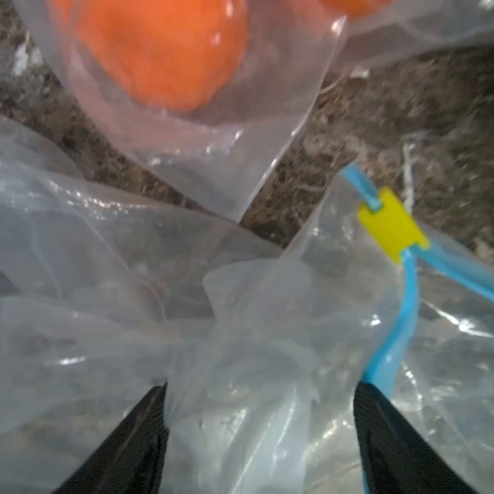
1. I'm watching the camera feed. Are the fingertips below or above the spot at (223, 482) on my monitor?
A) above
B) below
A
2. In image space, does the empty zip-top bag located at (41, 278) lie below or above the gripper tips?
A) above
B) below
A
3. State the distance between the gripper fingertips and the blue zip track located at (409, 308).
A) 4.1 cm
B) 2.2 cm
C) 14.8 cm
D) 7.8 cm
D
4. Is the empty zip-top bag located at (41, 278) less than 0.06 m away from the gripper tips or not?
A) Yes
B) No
B
